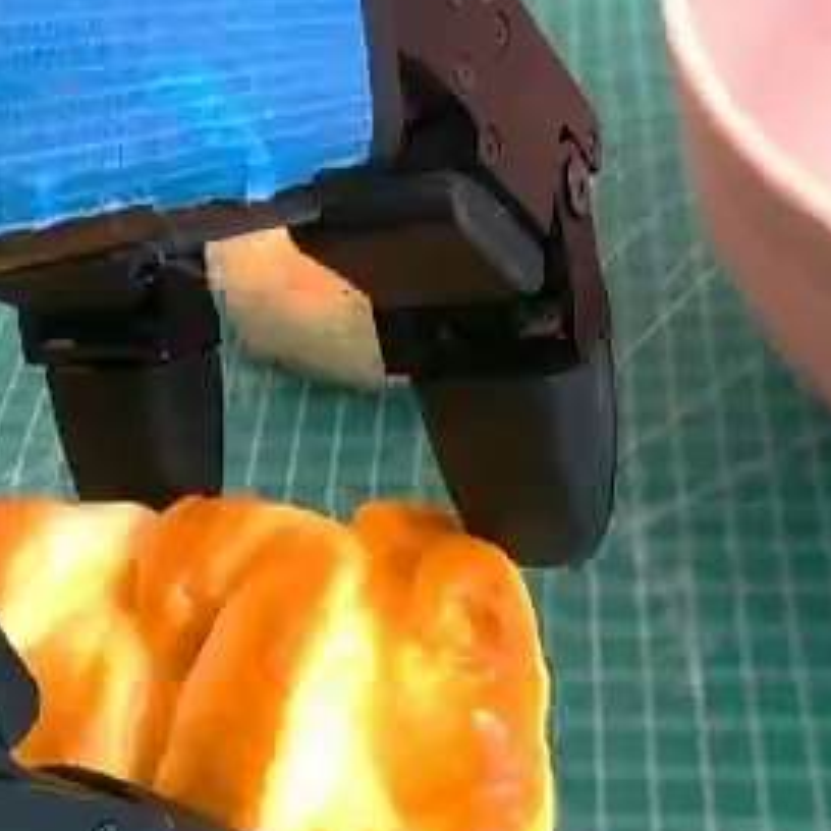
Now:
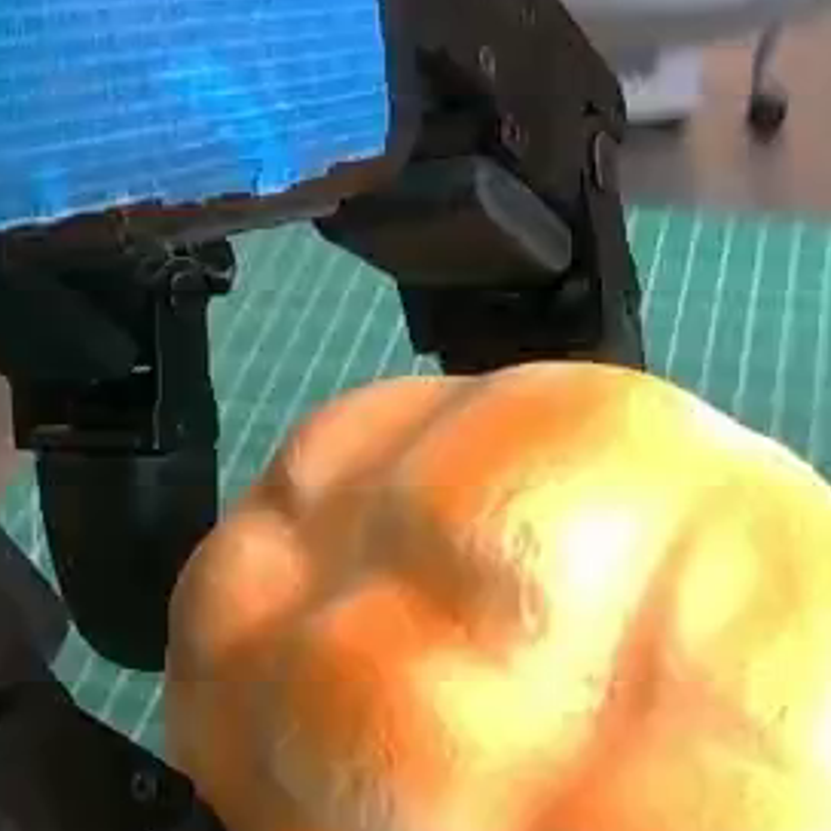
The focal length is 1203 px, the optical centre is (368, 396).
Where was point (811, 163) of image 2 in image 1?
out of view
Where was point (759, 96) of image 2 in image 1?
out of view
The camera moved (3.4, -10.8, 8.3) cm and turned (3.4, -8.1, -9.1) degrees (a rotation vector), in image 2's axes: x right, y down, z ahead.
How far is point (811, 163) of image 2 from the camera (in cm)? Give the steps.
Same point in image 1: out of view, so can't triangulate
Depth by eye ≈ 133.0 cm
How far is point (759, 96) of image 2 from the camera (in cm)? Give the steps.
Same point in image 1: out of view, so can't triangulate
Depth by eye ≈ 141.5 cm
